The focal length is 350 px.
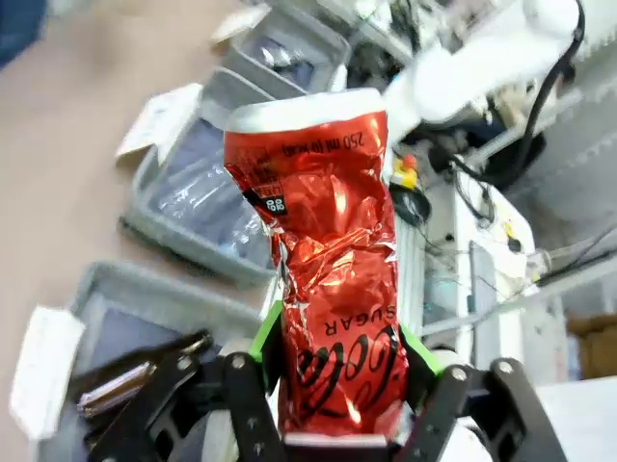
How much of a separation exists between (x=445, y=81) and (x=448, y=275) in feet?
1.818

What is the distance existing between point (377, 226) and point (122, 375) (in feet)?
1.213

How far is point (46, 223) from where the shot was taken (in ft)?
1.176

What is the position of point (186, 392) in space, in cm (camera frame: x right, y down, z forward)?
(-4.0, 4.5, 9.8)

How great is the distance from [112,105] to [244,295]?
0.380 metres

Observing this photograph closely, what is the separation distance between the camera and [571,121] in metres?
2.301

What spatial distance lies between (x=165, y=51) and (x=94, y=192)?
36.5 centimetres

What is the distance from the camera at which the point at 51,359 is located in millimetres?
267

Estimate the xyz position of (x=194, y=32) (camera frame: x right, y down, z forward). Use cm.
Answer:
(-27.5, -49.3, 65.1)

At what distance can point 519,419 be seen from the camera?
3.17 inches

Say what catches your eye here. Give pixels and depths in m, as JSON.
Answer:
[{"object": "red can", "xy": [333, 259], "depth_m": 0.115}]

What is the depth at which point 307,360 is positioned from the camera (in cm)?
11.4

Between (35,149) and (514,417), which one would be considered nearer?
(514,417)

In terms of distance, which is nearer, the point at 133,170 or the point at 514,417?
the point at 514,417

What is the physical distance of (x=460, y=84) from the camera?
0.623 meters

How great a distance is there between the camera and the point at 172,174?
47.2 centimetres

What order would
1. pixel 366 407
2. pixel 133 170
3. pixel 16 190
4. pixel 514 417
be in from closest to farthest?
1. pixel 514 417
2. pixel 366 407
3. pixel 16 190
4. pixel 133 170

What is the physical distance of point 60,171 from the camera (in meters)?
0.391
